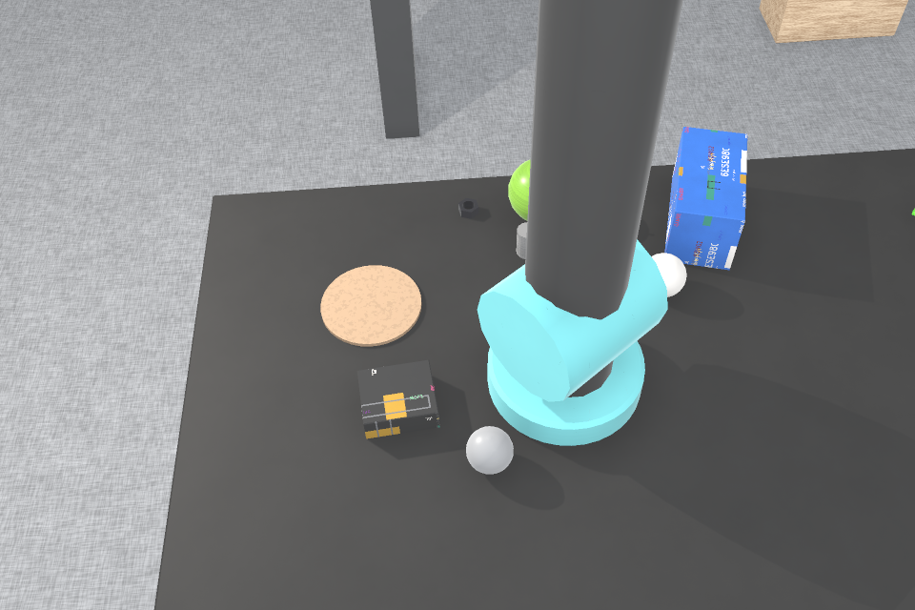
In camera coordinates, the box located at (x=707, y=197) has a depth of 86.3 cm.
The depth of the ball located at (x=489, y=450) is 73.8 cm.
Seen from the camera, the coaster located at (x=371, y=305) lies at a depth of 87.9 cm.
